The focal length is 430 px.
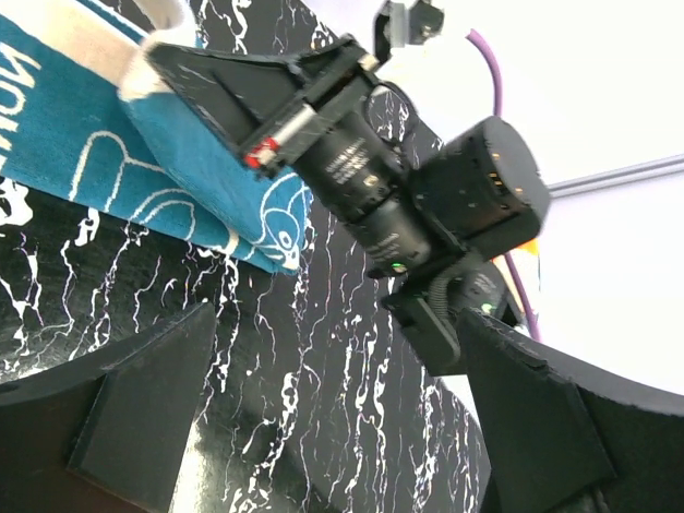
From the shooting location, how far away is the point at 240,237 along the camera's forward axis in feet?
1.404

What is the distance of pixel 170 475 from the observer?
0.111 m

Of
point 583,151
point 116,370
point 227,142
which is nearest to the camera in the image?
point 116,370

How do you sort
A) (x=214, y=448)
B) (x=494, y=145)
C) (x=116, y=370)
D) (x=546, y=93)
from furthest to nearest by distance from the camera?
(x=546, y=93) > (x=214, y=448) > (x=494, y=145) > (x=116, y=370)

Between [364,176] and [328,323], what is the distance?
0.317 metres

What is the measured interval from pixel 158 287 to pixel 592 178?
92.7cm

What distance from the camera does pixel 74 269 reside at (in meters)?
0.335

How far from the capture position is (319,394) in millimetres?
515

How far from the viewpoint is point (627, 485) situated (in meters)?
0.065

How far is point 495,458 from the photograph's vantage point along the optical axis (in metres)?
0.113

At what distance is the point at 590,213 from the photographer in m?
0.939

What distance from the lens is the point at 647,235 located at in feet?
2.811

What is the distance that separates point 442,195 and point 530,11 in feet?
1.632

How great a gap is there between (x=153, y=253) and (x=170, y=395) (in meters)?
0.306

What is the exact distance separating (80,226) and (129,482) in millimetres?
313

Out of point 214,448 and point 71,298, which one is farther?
point 214,448

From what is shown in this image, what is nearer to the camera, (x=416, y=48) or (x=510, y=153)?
(x=510, y=153)

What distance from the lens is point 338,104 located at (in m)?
0.244

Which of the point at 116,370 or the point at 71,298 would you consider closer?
the point at 116,370

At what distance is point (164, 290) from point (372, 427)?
0.349 m

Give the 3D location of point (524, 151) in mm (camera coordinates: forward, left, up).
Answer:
(239, -102, 59)

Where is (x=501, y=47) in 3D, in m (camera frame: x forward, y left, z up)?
(0.642, -0.242, 0.317)

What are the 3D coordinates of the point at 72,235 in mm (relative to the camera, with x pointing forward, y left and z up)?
(337, 215, 17)
